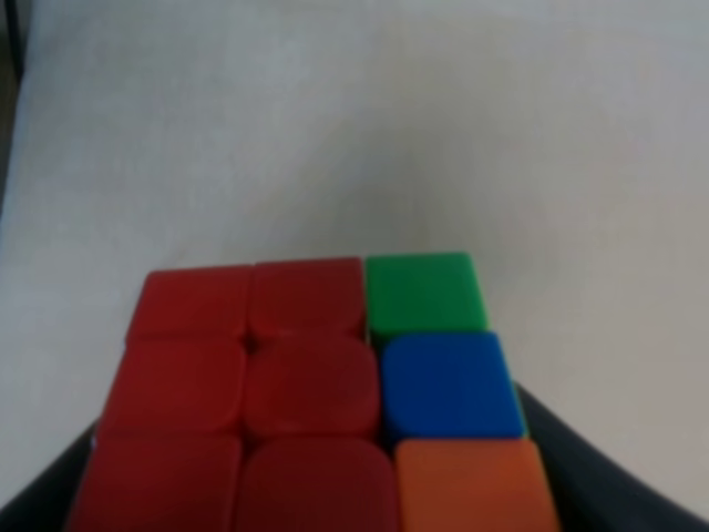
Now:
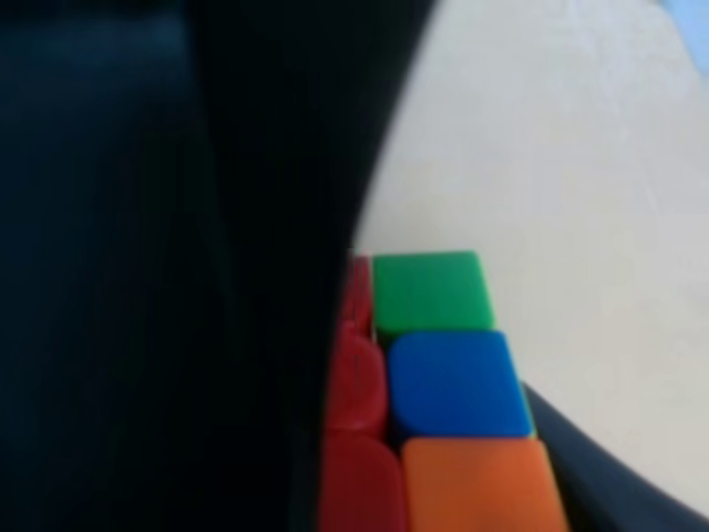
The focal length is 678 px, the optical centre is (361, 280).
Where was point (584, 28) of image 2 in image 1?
out of view
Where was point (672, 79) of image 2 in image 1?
out of view
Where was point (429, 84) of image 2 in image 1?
out of view
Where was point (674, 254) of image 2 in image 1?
out of view
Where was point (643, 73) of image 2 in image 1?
out of view
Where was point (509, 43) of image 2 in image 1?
out of view
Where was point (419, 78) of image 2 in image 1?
out of view
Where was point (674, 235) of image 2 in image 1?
out of view
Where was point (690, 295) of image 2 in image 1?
out of view
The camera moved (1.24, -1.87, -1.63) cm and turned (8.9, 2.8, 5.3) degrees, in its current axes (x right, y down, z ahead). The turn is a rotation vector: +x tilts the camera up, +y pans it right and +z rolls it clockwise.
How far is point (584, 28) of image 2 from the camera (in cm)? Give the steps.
Match in image 1: out of view, so can't triangulate
Depth ~ 63.4 cm
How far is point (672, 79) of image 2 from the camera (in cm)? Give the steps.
Match in image 1: out of view, so can't triangulate
Depth ~ 63.1 cm
